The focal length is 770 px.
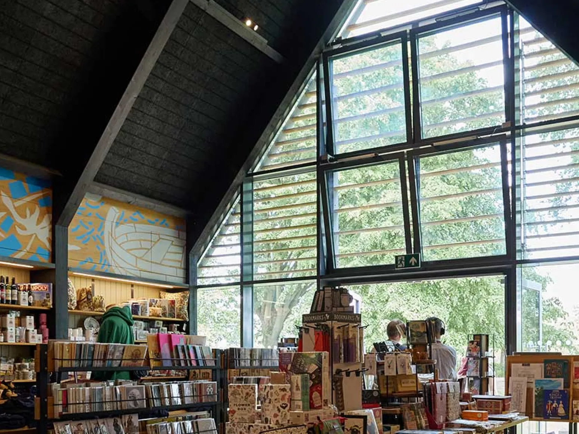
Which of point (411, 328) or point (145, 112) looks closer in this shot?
point (411, 328)

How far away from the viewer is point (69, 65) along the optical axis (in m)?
8.99

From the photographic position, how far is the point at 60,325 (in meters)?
9.25

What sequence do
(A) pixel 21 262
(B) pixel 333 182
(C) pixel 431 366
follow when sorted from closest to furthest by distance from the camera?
(C) pixel 431 366 → (A) pixel 21 262 → (B) pixel 333 182

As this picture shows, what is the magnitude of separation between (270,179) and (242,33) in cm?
229

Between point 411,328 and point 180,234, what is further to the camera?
point 180,234

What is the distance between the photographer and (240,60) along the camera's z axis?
10760 millimetres

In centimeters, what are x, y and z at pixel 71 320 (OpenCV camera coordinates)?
(-275, 131, 986)

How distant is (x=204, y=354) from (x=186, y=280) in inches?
137

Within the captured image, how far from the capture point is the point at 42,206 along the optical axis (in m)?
9.49

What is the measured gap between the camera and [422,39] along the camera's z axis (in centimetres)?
1035

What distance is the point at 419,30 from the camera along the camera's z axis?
10.3 meters

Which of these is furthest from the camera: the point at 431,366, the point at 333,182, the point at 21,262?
the point at 333,182

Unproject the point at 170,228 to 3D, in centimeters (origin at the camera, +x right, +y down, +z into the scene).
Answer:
(-178, 17, 1170)

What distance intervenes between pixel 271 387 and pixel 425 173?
20.0ft

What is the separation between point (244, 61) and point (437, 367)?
17.4 ft

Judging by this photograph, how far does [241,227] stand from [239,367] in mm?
3022

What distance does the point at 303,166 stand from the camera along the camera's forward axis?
11.2 metres

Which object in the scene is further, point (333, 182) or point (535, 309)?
point (333, 182)

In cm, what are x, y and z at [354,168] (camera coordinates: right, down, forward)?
(91, -68, 1076)

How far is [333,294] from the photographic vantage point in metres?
5.27

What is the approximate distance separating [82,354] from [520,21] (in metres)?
6.58

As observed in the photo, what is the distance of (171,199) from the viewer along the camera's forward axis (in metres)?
11.6
